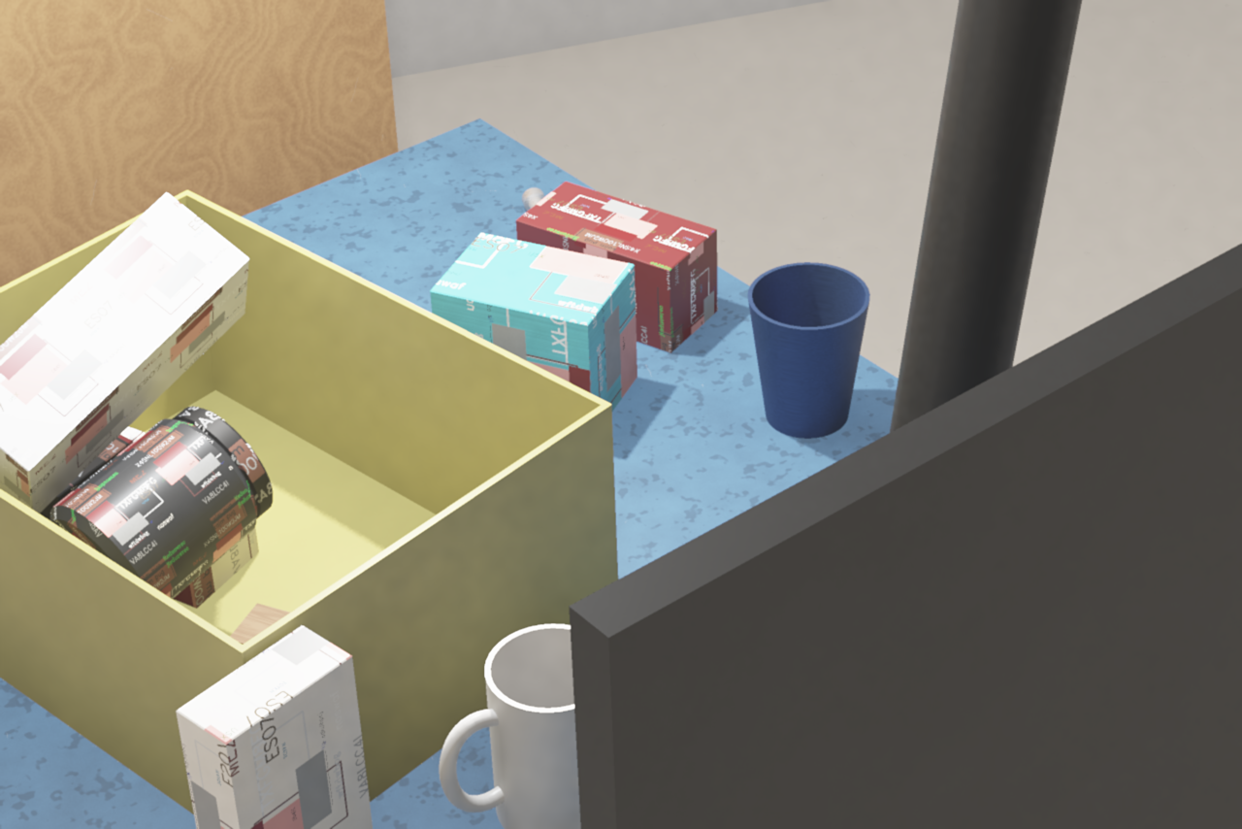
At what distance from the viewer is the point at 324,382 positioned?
1793mm

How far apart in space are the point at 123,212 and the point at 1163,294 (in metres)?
1.421

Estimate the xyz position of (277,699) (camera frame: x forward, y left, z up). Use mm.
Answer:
(1386, 184, -152)

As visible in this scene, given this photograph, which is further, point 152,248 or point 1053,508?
point 152,248

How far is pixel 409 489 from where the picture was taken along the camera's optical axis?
1.782m

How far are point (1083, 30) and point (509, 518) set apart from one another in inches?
117.44

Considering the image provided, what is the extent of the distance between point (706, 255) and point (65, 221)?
0.593 metres

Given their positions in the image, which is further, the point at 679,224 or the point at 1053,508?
the point at 679,224

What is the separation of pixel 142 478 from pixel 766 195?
244.0 centimetres

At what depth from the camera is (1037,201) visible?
128.4 centimetres

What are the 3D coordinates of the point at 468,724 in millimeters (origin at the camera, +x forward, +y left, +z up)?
(1471, 87, -176)

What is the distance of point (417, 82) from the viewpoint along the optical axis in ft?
13.934

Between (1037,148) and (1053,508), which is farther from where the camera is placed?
(1037,148)

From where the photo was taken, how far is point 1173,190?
3.905m

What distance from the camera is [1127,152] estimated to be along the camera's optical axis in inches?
157.45

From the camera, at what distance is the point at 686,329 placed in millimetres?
1936

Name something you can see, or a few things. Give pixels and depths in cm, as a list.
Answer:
- mug (524,734): 146.9 cm
- box (113,347): 158.6 cm

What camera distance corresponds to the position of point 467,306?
182.0cm
